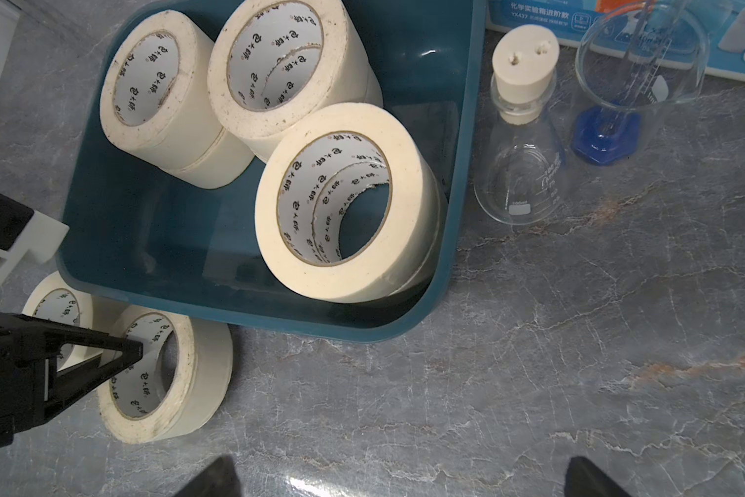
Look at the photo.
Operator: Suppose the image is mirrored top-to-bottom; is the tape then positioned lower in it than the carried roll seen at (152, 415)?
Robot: yes
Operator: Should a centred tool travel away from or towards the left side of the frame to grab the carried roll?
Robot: towards
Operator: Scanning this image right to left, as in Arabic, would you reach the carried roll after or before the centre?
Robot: after
